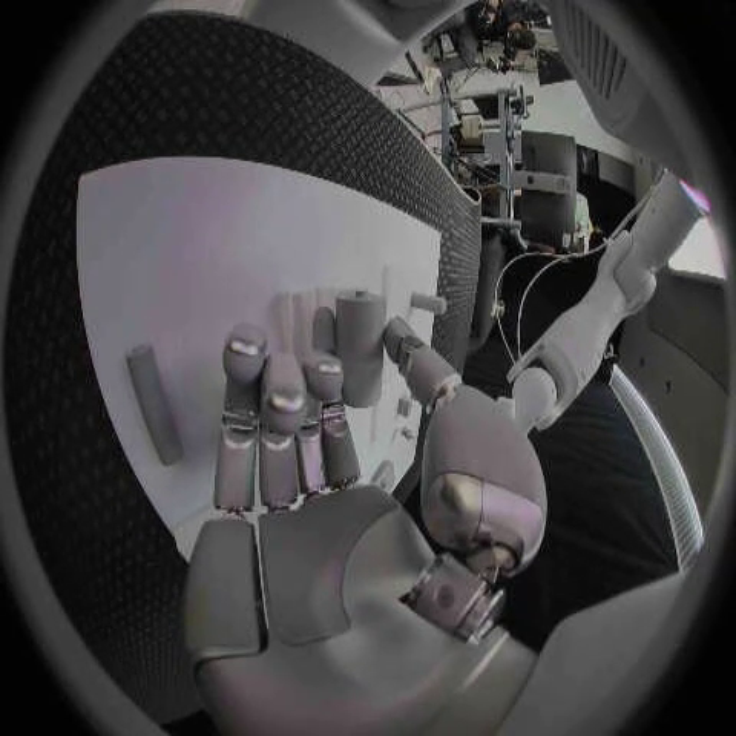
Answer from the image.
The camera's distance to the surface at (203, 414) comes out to 10.1 cm.
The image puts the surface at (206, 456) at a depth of 10.5 cm.
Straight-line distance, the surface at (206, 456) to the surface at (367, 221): 19.5 cm.
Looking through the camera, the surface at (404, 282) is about 23.1 cm away.
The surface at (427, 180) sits 23.5 cm from the camera.
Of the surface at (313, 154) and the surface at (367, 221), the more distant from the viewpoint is the surface at (367, 221).
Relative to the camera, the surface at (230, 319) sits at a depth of 10.5 cm.
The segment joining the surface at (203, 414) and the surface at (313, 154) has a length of 15.7 cm.
